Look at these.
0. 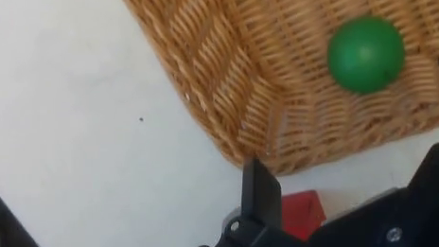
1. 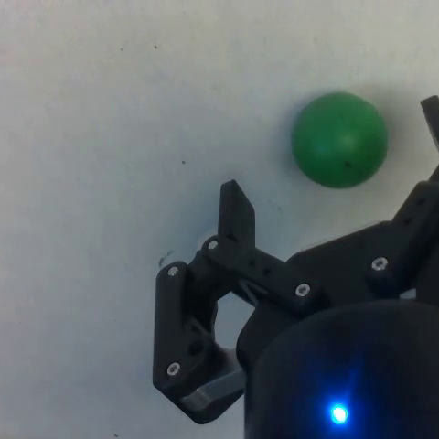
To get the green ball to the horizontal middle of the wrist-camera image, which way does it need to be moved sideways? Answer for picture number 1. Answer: left
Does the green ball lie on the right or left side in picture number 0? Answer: right
